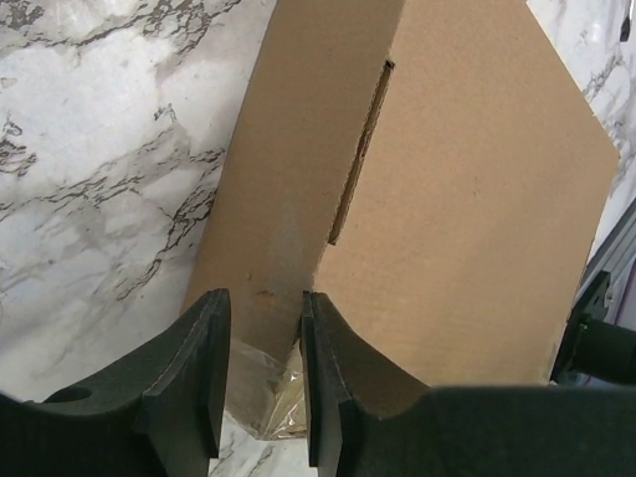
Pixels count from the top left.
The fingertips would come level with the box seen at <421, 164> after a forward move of 5 cm.
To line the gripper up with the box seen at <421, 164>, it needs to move 5 cm right.
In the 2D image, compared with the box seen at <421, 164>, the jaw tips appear lower.
